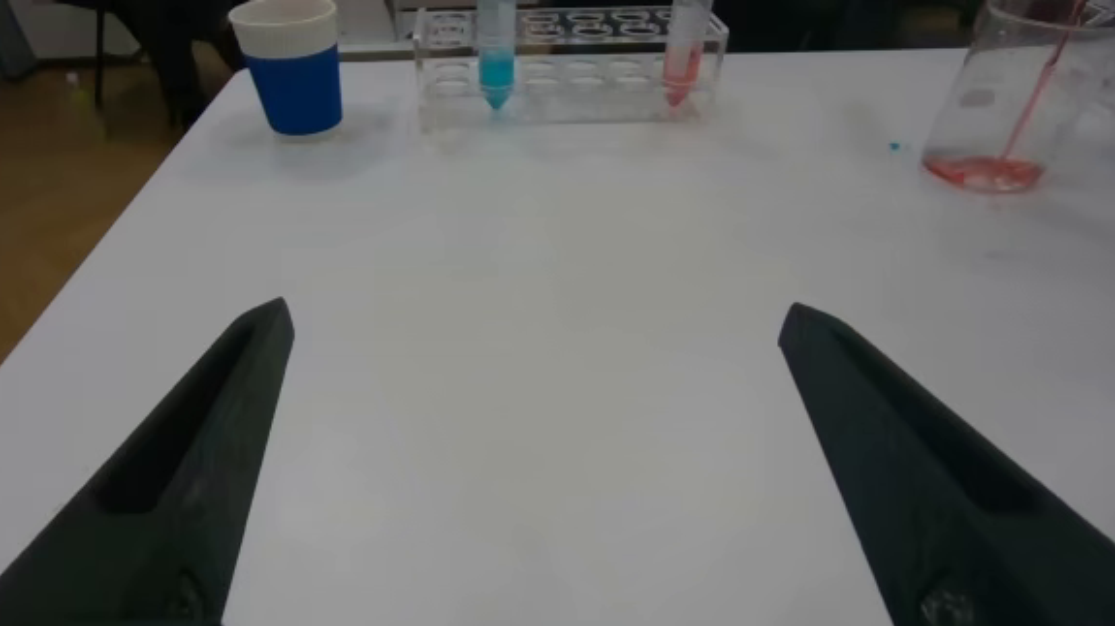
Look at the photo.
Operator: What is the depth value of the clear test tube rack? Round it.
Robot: Approx. 20 in.
